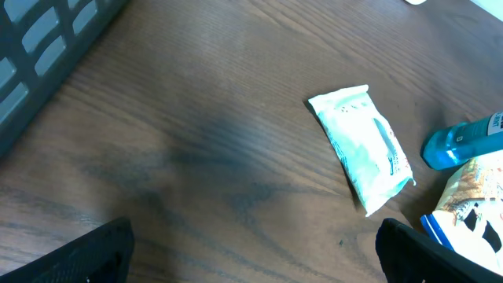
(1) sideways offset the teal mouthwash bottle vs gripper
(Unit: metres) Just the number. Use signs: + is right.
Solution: 0.237
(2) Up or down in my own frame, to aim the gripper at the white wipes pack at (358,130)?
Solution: down
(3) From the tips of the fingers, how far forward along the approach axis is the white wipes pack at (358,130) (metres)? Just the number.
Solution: 0.151
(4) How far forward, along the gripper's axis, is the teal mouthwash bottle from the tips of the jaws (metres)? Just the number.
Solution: 0.179
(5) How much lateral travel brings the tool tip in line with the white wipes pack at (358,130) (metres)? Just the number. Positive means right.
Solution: 0.101
